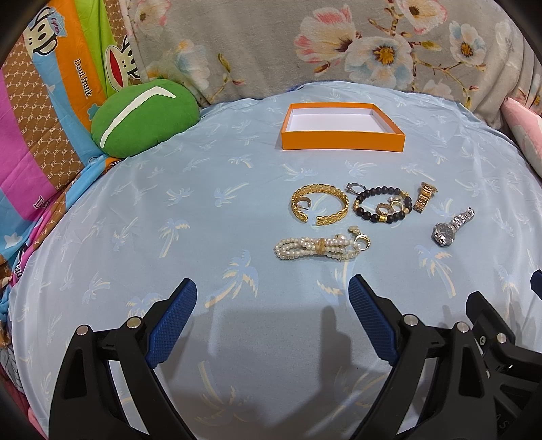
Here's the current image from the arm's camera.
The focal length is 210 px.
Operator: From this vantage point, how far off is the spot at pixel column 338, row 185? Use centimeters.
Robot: 23 cm
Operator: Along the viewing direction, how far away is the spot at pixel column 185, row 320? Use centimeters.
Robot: 10 cm
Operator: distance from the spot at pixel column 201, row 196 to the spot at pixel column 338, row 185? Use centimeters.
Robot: 17 cm
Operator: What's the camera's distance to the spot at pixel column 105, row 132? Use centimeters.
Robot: 41 cm
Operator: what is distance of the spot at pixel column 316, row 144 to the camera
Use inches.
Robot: 12 in
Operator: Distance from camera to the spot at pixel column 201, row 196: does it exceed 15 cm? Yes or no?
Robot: Yes
